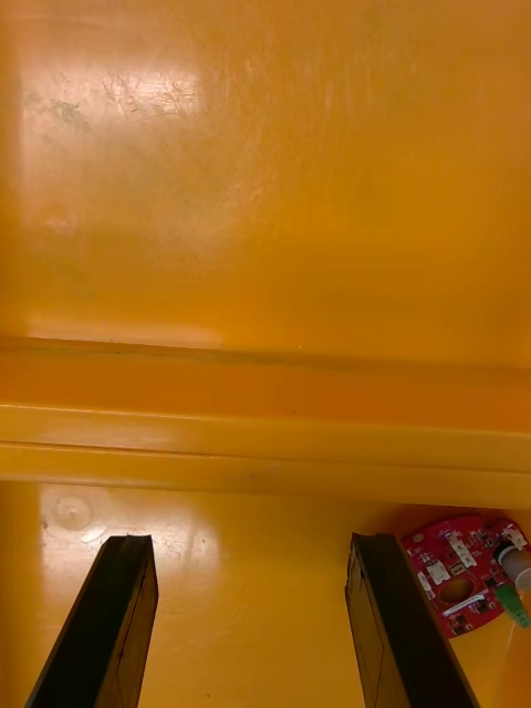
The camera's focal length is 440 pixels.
range to point (148, 96): 18 cm
range to point (320, 638): 25 cm
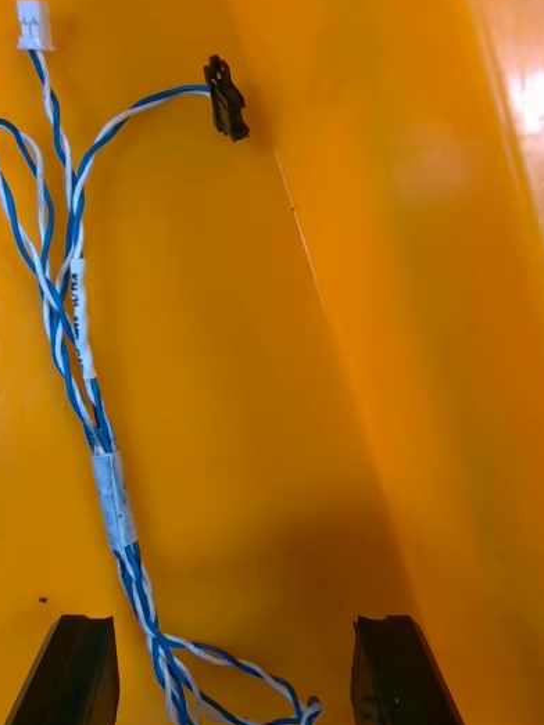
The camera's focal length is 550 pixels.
range to point (306, 484): 12 cm
range to point (226, 149): 11 cm
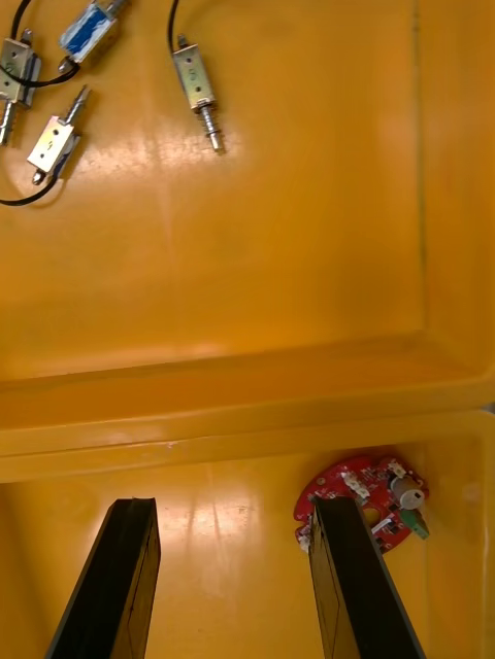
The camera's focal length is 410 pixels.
range to point (165, 533): 29 cm
range to point (444, 120): 21 cm
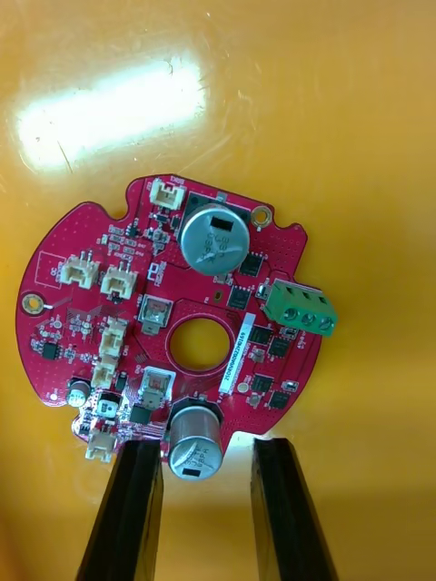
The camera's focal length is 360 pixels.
range to point (160, 130): 10 cm
range to point (398, 565): 13 cm
